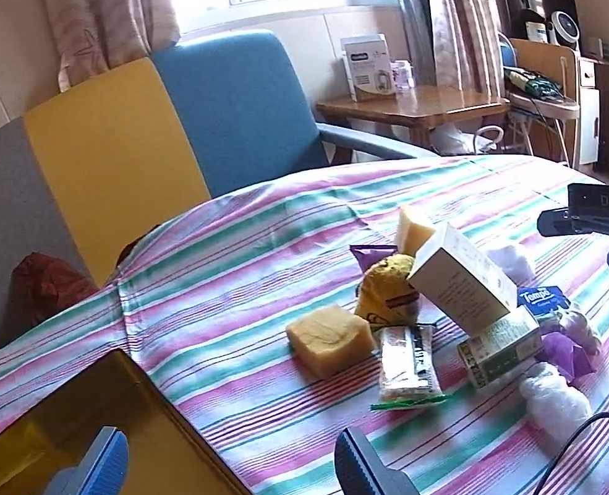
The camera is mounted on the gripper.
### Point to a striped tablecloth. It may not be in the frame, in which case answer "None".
x=239, y=294

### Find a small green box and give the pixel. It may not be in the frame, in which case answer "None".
x=502, y=347

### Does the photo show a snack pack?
Yep.

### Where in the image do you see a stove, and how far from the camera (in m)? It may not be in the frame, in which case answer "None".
None

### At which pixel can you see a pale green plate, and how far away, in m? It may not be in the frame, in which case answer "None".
None

